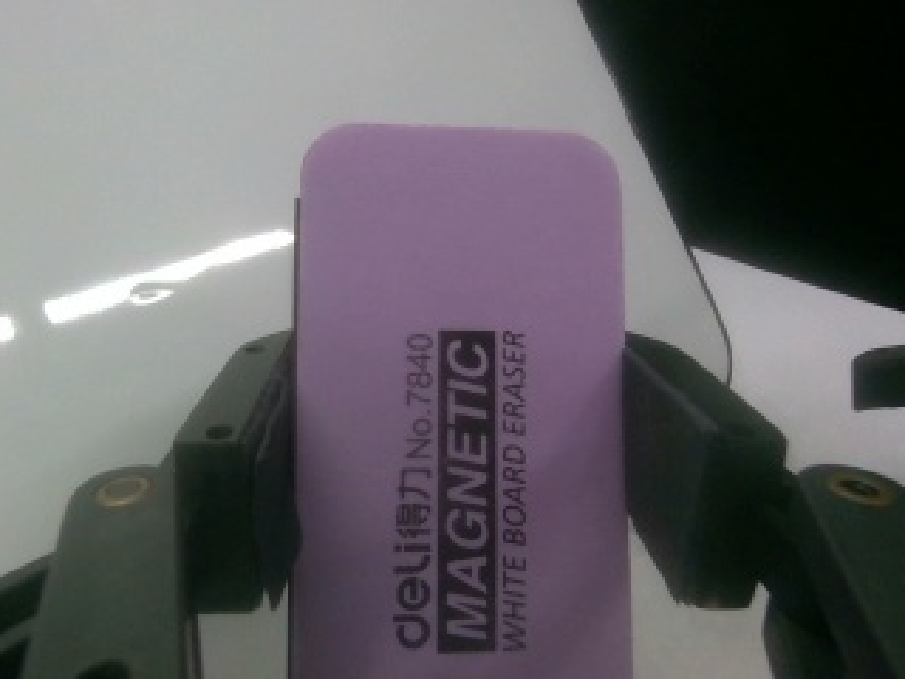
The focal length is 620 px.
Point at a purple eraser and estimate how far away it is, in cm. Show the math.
Position in the image: (462, 578)
Opposite edges: (298, 403), (620, 403)
Size in the image = 620 - 298 = 322 px
True size ~ 4.5 cm
Depth = focal length * true size / size in the image = 620 * 4.5 / 322 = 8.7 cm
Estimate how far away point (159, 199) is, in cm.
20.0
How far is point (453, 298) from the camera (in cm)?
8.6
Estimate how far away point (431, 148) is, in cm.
8.9
